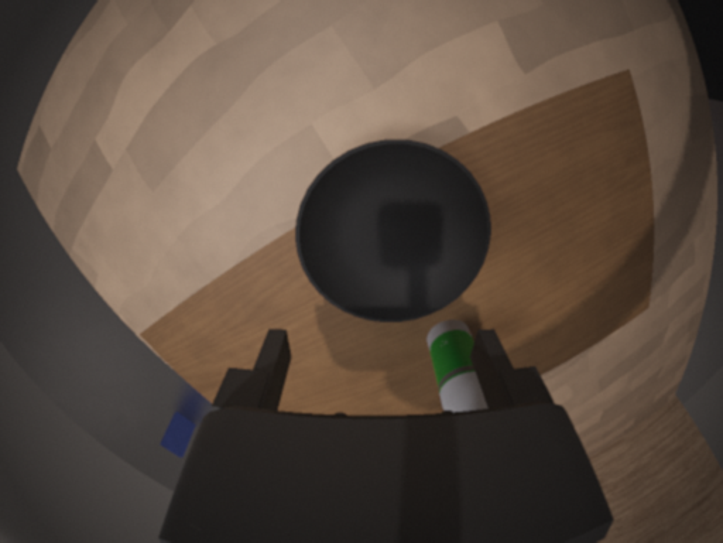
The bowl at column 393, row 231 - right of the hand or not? yes
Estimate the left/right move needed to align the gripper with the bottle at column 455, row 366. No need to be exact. 6 cm right
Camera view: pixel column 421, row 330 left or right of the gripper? right
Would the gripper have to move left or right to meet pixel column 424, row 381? right
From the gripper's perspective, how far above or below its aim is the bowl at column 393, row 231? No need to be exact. 2 cm up
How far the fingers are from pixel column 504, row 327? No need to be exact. 19 cm
